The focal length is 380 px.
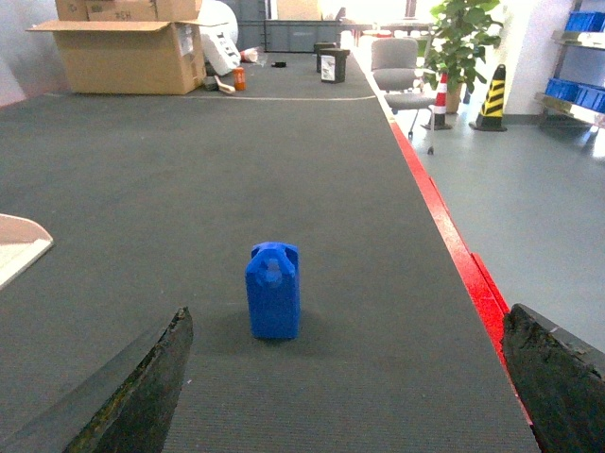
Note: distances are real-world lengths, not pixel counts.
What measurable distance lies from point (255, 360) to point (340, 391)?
0.280 feet

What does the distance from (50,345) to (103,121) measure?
0.938 meters

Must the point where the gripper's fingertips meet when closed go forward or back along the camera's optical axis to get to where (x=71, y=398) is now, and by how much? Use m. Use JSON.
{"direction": "back", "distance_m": 0.037}

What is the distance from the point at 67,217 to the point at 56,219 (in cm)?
1.6

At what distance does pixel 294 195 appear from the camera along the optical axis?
0.681 meters

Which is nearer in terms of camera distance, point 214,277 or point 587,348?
point 587,348

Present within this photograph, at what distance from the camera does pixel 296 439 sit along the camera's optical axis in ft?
0.953

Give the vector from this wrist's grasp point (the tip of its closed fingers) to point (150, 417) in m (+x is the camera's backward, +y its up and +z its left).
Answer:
(0.024, -0.015, 0.042)

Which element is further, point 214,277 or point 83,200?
point 83,200

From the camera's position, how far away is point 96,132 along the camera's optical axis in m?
1.012

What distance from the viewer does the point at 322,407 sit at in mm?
314

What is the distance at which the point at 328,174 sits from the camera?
0.775 metres

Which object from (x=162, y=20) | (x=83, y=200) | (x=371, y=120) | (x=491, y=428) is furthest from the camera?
(x=162, y=20)

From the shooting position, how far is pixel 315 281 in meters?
0.459

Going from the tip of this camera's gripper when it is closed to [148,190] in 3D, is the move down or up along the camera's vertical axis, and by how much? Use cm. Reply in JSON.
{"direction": "up", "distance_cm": 10.5}

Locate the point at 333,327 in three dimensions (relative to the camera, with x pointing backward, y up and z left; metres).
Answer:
(-0.393, -0.097, -0.025)

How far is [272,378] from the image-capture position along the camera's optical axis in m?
0.338

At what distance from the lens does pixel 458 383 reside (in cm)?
33.3

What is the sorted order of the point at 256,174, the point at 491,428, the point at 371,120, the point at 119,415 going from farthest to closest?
the point at 371,120 > the point at 256,174 > the point at 491,428 > the point at 119,415

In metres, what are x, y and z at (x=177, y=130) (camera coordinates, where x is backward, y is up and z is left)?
(-1.035, 0.286, 0.365)

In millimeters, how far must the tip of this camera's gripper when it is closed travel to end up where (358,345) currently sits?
287

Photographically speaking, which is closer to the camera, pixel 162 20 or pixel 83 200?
pixel 83 200

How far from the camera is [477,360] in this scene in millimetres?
355

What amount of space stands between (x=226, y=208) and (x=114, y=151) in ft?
1.425

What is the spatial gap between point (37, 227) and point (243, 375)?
0.391 meters

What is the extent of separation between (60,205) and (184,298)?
0.377m

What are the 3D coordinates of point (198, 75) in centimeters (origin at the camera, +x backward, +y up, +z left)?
(-156.0, 66.0, 46.4)
